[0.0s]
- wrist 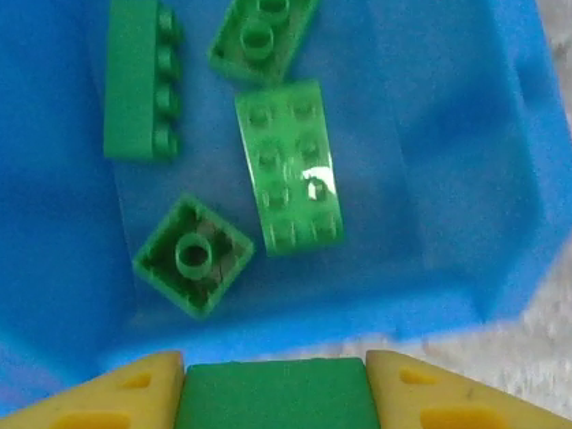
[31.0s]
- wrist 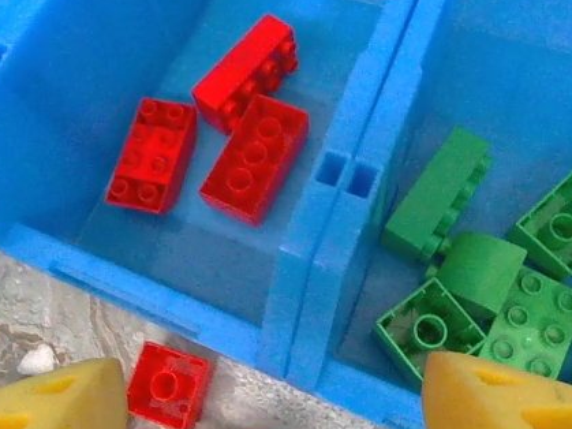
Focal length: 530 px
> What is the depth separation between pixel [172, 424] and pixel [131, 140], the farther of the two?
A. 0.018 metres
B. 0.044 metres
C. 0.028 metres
B
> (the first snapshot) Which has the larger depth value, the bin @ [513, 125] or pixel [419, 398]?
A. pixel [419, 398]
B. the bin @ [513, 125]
B
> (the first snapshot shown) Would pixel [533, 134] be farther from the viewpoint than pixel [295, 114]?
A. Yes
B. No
B
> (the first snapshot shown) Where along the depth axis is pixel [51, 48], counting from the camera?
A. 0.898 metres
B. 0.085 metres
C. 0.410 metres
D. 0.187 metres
D
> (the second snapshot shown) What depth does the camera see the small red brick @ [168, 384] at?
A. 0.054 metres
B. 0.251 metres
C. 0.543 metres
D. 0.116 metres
B
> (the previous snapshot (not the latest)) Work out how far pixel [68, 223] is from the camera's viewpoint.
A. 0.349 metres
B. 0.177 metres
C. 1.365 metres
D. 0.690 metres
B
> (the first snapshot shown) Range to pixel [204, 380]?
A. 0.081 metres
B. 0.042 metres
A
